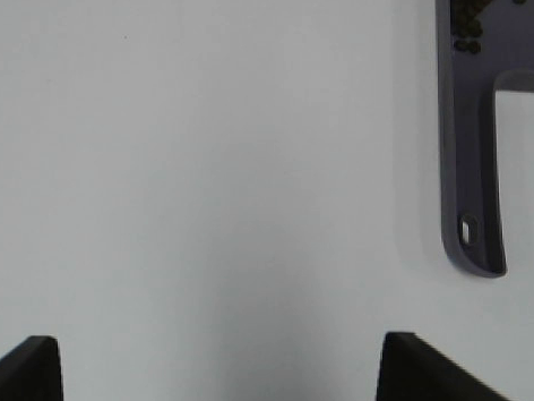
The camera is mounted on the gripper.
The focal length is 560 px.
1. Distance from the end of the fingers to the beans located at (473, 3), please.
37.3 cm.
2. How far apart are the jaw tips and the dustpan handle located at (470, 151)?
30.3 cm.
